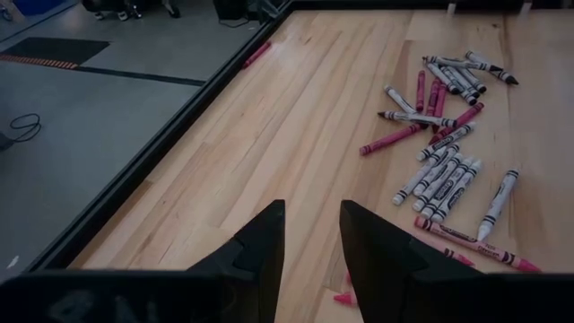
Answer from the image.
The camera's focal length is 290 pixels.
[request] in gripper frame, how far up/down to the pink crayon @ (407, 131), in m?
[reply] The up/down move of the end effector in its own frame that lines it up with the pink crayon @ (407, 131) is 0.023 meters down.
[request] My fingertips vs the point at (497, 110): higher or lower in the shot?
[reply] The fingertips are lower in the shot.
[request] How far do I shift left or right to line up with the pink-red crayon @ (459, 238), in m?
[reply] For the pink-red crayon @ (459, 238): 0.133 meters right.
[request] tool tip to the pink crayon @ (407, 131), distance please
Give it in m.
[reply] The fingertips are 0.261 meters from the pink crayon @ (407, 131).
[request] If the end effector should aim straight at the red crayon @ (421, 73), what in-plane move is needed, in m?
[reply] Move 0.174 meters right and 0.037 meters up to align with the red crayon @ (421, 73).
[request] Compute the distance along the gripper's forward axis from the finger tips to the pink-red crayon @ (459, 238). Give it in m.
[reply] 0.111 meters more.
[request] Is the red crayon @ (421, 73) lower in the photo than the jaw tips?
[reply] No.
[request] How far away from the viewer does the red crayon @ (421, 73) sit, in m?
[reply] Its depth is about 0.403 meters.
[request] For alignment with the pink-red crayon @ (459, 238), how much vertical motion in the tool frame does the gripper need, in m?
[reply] Go 0.086 meters down.
